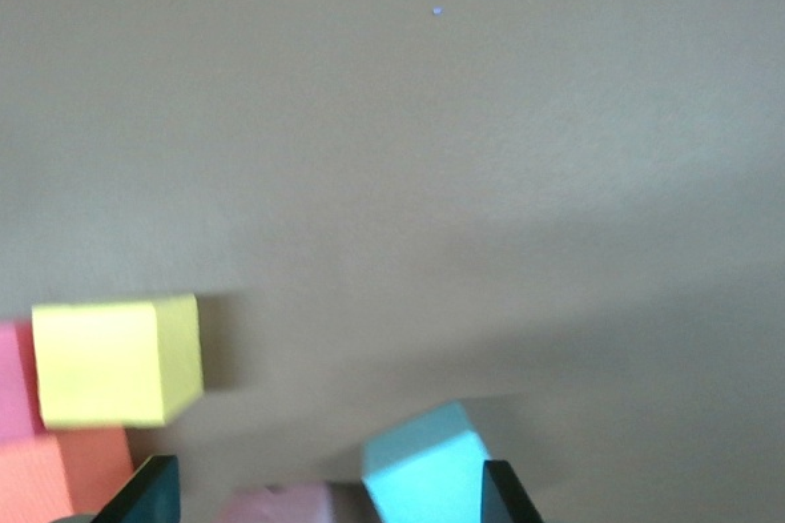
### A box must be placed so both the yellow block at (121, 362) and the light blue block at (422, 466) are to its right in the image. Which one should it sit just beside, the yellow block at (121, 362) or the light blue block at (422, 466)?
the yellow block

### Suppose two grippers wait at opposite side edges of the image. Which one, left or right, has the shorter reach to the yellow block at (121, 362)?
left

### From the camera's own point of view, is the orange block at (15, 486) toward its left or right?
left

### To narrow the gap between the orange block at (15, 486) and the light blue block at (422, 466) by nudging only the light blue block at (422, 466), which side of the light blue block at (422, 466) do you touch, left or right, in the camera's view?
right

### Suppose the photo is turned upside down. Does the orange block at (15, 486) end up nearer the bottom than the yellow block at (121, 362)?
no

